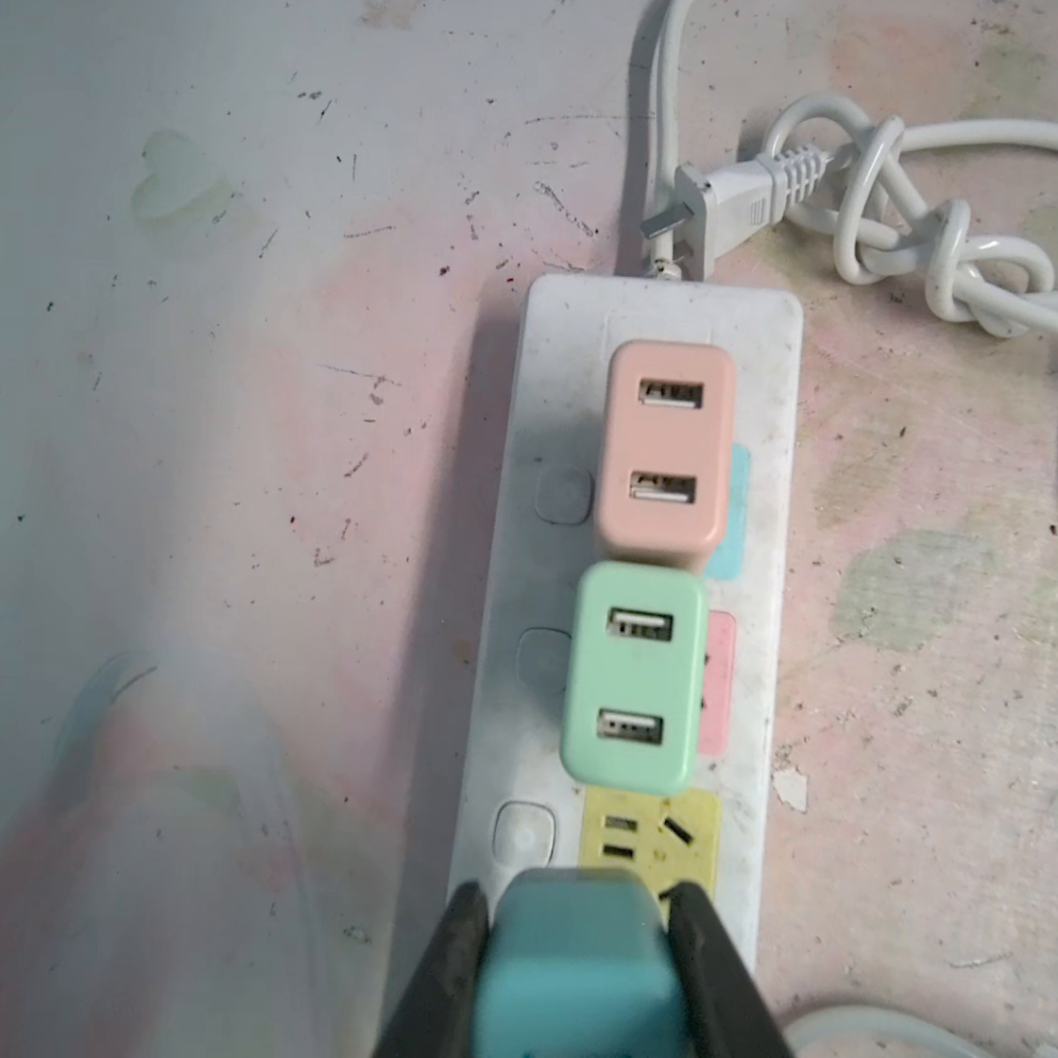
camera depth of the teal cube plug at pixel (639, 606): 125 millimetres.
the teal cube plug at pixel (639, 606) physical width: 26 millimetres.
